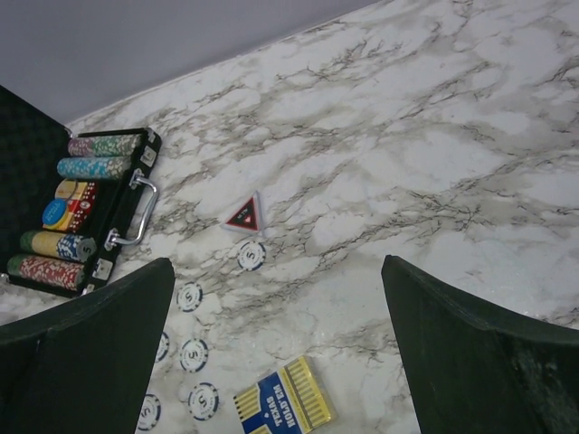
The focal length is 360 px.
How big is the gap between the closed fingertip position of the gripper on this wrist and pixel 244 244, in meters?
0.328

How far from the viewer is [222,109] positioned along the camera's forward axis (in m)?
0.602

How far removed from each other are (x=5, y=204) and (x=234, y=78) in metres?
0.448

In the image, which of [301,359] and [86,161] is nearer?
[301,359]

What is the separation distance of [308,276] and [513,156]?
0.864ft

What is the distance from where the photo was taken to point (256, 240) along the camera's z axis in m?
0.471

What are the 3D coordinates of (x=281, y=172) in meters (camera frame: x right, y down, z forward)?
(-0.014, -0.065, 0.499)

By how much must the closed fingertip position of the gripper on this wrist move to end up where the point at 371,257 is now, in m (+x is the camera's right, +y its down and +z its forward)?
(0.096, 0.024, 0.252)

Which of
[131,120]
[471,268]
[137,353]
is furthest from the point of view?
[131,120]

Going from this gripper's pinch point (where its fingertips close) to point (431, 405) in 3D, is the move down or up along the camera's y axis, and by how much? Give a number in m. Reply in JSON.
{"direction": "down", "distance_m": 0.032}

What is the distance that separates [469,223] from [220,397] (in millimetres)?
338

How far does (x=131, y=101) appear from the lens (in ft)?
2.368

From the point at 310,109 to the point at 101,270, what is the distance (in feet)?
1.285

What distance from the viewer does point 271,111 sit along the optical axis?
55.4cm

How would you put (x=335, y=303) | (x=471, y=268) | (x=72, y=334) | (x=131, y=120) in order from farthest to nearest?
1. (x=131, y=120)
2. (x=335, y=303)
3. (x=471, y=268)
4. (x=72, y=334)

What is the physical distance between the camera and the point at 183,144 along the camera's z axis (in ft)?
1.984

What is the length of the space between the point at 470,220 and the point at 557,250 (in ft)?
0.263

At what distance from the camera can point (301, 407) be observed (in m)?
0.347

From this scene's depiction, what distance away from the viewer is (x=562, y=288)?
1.051 ft

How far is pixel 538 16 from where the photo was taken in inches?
17.33

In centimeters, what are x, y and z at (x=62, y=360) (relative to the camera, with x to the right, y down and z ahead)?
(-5.0, 3.1, 7.6)

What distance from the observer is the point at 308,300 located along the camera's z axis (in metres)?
0.409

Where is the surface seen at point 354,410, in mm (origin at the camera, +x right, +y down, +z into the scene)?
(61, 188, 347)

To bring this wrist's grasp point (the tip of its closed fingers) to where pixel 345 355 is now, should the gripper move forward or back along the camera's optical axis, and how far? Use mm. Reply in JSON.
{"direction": "forward", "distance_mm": 221}

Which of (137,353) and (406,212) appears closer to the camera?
(137,353)

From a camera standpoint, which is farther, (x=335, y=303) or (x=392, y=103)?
(x=392, y=103)

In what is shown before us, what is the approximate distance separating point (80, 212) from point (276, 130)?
1.184ft
